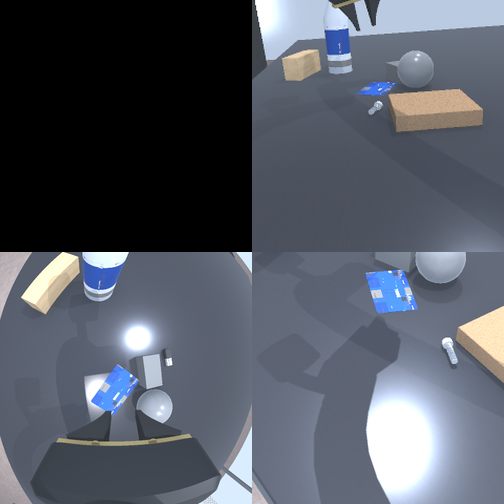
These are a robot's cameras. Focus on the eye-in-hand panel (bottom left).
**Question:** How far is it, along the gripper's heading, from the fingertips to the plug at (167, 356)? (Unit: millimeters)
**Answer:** 127 mm.

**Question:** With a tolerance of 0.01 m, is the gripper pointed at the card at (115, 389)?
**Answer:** No.

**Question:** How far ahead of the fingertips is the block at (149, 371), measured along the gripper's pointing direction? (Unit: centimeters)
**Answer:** 9.3 cm.

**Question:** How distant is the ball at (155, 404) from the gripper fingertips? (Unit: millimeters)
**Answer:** 85 mm.

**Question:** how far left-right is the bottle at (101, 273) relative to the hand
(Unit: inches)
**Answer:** Left by 1.0 in.

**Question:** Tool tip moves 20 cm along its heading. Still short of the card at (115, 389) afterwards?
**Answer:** No.

